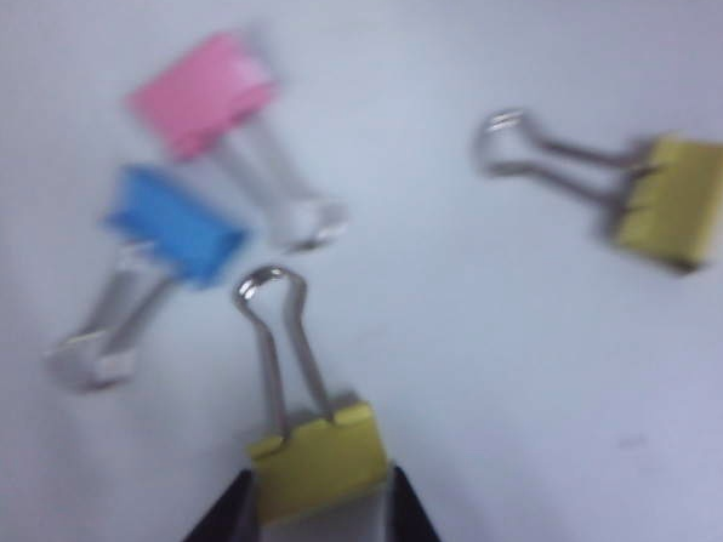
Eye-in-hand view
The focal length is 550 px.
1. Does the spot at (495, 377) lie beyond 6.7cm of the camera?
Yes
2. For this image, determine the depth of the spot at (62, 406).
Approximately 12.0cm
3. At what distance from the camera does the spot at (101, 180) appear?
Approximately 12.6cm
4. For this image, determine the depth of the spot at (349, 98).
Approximately 12.3cm
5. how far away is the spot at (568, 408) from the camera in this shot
Approximately 11.2cm
